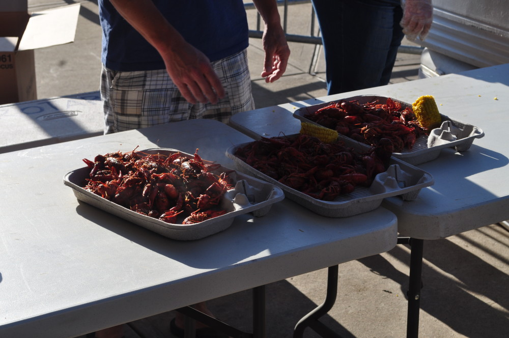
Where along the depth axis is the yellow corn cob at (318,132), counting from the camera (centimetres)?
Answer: about 192.9 cm
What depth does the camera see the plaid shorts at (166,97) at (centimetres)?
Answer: about 220.4 cm
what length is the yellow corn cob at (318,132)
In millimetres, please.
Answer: about 89 mm
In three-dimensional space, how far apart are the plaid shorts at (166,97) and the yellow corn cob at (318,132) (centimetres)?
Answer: about 48.1 cm
